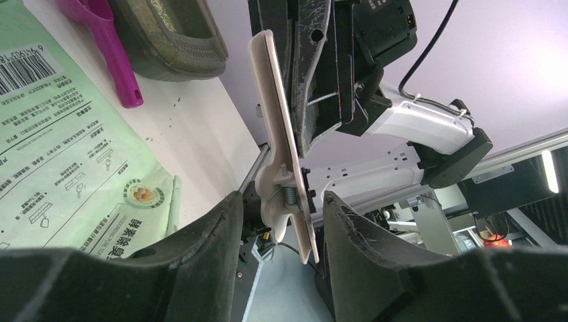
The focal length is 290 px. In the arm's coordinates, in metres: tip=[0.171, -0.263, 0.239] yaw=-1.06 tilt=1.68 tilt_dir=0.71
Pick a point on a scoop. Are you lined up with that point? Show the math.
Scoop: pixel (93, 16)
Spot straight below the gripper: (282, 196)
Gap right in the image ~ -0.147 m
Gap up in the image ~ 0.284 m
Image right, in the arm's axes = (cos(yaw), sin(yaw)) = (cos(-1.06), sin(-1.06)) = (0.489, -0.872)
Image up, in the arm's axes = (-sin(yaw), cos(yaw)) = (0.872, 0.489)
Move = gap right * image right + gap up * image up = -0.147 * (0.489, -0.872) + 0.284 * (0.872, 0.489) = (0.176, 0.267) m
Goal = tip + move = (0.171, -0.263) + (0.176, 0.267) = (0.347, 0.004) m
Distance to move = sqrt(0.176**2 + 0.267**2) = 0.320 m
Lined up (within 0.02 m)? 0.320 >= 0.02, so no
